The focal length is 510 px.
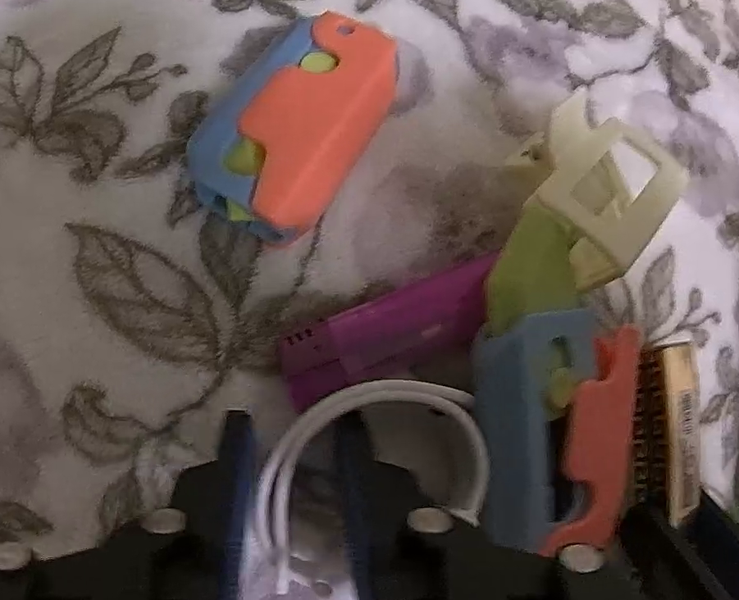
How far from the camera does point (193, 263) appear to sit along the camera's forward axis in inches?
5.24

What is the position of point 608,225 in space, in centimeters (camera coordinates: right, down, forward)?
(6.7, -2.0, 12.7)

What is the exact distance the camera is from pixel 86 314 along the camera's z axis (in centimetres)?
12.4

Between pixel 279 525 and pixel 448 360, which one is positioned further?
pixel 448 360

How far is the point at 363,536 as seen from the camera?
0.254 feet

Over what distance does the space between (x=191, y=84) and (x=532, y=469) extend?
0.489 ft

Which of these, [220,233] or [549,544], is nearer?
[549,544]

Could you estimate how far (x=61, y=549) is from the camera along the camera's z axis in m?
0.11

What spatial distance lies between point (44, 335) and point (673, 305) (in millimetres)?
208

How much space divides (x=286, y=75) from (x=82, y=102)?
7.0 centimetres

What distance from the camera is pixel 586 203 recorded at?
5.52 inches

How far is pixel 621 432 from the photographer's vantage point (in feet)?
0.41

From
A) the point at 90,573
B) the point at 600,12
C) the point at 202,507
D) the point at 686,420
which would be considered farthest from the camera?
the point at 600,12

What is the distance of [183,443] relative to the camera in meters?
0.12

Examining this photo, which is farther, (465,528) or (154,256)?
(154,256)

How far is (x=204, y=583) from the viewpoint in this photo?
0.07 m

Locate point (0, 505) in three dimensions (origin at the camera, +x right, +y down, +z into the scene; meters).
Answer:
(-0.103, 0.061, 0.107)

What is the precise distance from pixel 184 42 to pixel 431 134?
0.09 m

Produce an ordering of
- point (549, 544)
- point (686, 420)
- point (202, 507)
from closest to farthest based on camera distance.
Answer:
point (202, 507) → point (549, 544) → point (686, 420)

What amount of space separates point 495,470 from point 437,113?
0.363ft

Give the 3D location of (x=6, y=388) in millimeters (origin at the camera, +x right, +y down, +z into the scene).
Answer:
(-102, 26, 115)

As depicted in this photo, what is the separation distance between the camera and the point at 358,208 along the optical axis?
0.476ft

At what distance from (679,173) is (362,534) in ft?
0.46
